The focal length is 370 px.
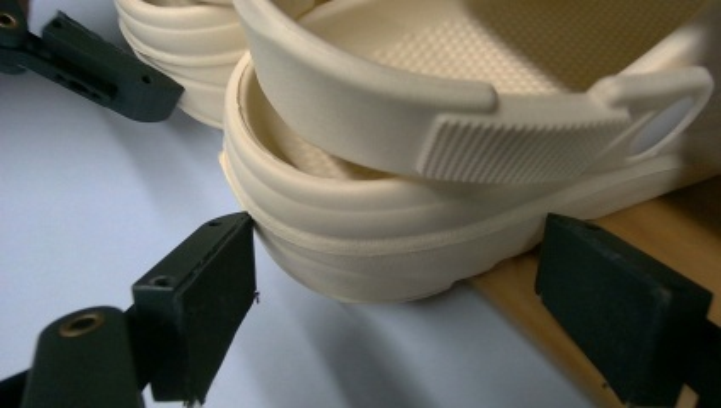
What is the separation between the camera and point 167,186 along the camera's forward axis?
15.9cm

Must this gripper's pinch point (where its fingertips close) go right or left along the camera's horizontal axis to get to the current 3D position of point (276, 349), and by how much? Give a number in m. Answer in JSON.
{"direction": "left", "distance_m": 0.037}

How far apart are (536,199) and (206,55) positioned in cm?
12.5

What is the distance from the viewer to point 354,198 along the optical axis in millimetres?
73

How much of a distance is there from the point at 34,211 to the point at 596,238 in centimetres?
20.7

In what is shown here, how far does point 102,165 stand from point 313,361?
0.433ft

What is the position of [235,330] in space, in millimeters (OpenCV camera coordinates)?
(-28, 29, 83)

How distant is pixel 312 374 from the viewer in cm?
12.0

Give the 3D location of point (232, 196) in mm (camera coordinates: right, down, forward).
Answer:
(-53, -3, 154)

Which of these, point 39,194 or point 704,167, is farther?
point 39,194

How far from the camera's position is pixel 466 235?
8.4cm

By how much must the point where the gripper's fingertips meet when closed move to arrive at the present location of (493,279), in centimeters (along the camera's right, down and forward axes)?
(3.7, 1.9, 1.3)

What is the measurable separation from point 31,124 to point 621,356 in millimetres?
253

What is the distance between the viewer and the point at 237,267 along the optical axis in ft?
0.273

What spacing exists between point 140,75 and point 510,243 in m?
0.135

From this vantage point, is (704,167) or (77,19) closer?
(704,167)

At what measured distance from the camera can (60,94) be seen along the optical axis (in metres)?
0.195

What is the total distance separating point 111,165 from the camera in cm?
16.7

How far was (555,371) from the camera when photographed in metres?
0.116

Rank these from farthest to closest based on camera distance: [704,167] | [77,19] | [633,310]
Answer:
[77,19] > [704,167] > [633,310]

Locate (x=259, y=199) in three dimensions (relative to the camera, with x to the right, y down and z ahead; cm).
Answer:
(-2.3, -0.1, 8.4)

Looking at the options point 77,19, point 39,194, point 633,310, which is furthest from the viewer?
point 77,19

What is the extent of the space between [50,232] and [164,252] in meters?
0.054

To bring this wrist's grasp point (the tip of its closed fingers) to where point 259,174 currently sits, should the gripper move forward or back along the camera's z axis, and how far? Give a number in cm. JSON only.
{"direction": "back", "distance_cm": 3.3}

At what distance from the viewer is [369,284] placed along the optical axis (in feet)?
0.293

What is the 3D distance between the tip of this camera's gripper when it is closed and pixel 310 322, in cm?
4.6
